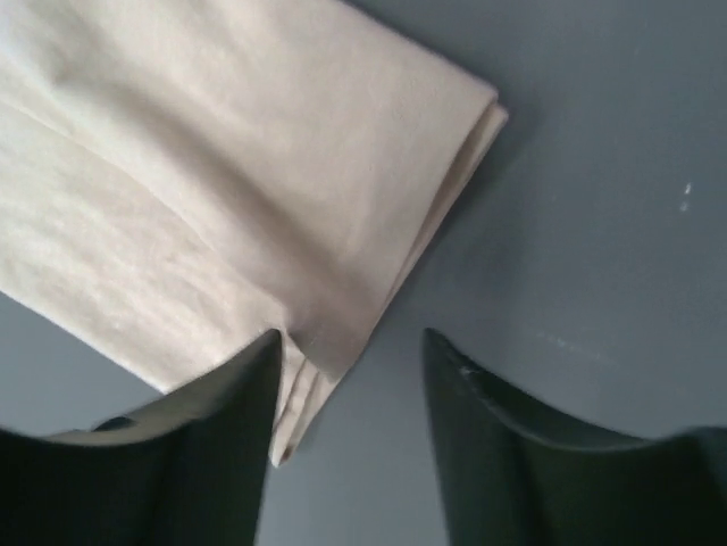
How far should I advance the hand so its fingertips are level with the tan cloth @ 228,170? ~6.2 centimeters.
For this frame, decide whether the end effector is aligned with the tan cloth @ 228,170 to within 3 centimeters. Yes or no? No.
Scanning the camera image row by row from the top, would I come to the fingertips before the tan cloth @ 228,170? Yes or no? No.
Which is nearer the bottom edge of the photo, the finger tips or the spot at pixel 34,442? The spot at pixel 34,442.
